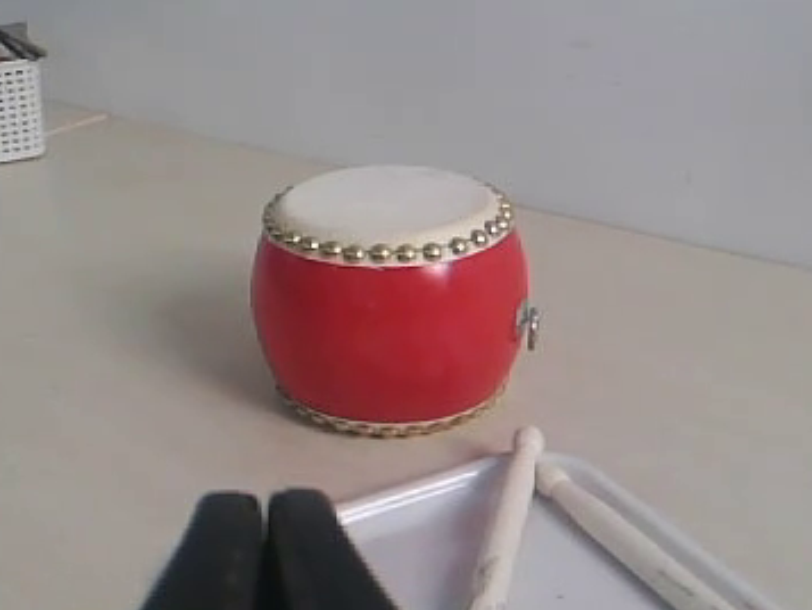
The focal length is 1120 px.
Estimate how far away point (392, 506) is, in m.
0.488
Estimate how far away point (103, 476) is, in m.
0.542
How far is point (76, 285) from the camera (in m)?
0.761
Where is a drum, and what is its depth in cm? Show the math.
Pixel: (396, 317)
Edge pixels: (257, 331), (527, 266)
Span in the image = sqrt((527 - 257)^2 + (331 - 266)^2) = 278 px
True span: about 13.6 cm
Depth = focal length * true span / span in the image = 1120 * 13.6 / 278 = 54.8 cm
